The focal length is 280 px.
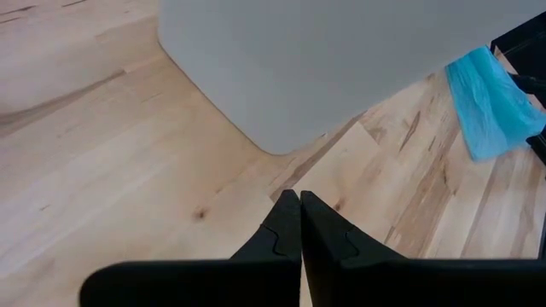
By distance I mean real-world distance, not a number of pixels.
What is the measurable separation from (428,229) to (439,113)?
20.0 centimetres

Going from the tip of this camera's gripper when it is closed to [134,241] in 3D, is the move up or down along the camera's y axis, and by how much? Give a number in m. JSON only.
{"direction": "down", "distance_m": 0.044}

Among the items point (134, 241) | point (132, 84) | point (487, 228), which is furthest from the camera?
point (487, 228)

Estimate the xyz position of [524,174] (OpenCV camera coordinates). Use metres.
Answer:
(0.458, 0.033, 0.503)

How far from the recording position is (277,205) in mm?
91

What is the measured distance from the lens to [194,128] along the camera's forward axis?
24.9 centimetres

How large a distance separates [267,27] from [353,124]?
209 mm

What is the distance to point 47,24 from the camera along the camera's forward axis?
221 millimetres

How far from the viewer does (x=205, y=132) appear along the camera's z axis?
25.2 cm

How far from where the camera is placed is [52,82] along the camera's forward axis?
21.0 cm

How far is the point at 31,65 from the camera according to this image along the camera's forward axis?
20.8 cm

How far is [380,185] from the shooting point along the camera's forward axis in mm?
330

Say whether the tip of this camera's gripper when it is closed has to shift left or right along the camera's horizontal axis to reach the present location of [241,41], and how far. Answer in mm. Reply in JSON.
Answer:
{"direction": "left", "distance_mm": 33}

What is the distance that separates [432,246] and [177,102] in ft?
1.107

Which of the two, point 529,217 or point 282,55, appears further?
point 529,217

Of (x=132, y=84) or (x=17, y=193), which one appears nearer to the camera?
(x=17, y=193)

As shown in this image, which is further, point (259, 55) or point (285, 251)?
point (259, 55)

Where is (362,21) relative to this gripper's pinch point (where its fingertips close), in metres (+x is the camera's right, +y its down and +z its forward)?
(0.031, -0.083, 0.021)

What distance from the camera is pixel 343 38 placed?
141 mm

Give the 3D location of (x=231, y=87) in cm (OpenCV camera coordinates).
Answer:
(-3.6, -5.7, 22.7)

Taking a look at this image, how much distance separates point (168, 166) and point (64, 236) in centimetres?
8.3

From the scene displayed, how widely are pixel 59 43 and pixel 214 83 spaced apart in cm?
12.6

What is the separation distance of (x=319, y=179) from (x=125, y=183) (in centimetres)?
18.1

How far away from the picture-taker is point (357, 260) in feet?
0.186

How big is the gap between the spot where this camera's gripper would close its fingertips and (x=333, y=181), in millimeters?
198

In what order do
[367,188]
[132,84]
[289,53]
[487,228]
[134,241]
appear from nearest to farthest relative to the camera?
[289,53] < [134,241] < [132,84] < [367,188] < [487,228]

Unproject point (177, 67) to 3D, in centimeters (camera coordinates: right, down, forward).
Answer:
(-9.2, -8.3, 25.9)
